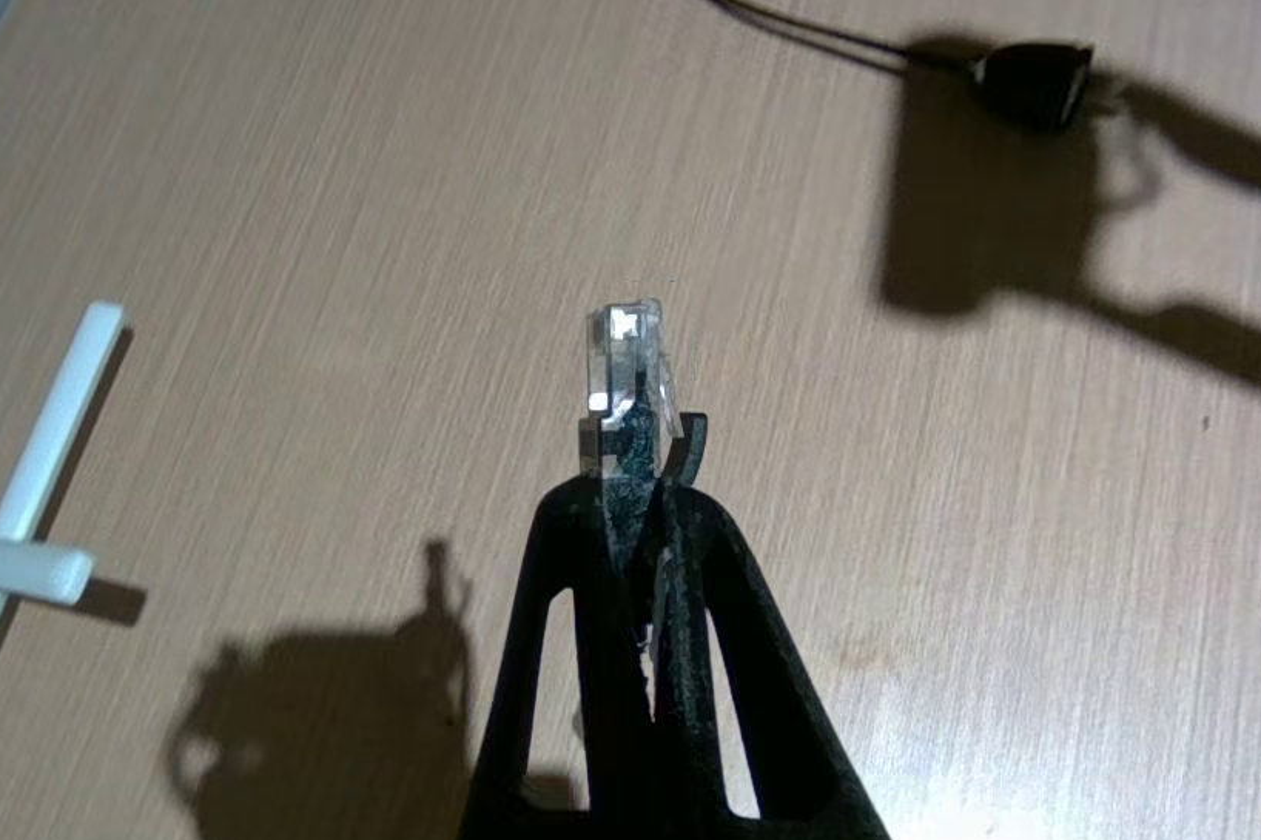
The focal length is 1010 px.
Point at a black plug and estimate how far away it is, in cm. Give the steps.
Pixel: (1032, 76)
Edge pixels: (972, 80), (1084, 91)
Size in pixels = √((1084 − 972)² + (91 − 80)²) = 113 px
Real size ≈ 3.5 cm
Distance from the camera = focal length × real size ÷ size in pixels = 1010 × 3.5 ÷ 113 = 31.3 cm
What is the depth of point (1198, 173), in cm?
33.5
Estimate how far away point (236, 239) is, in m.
0.344
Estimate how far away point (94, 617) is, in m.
0.311
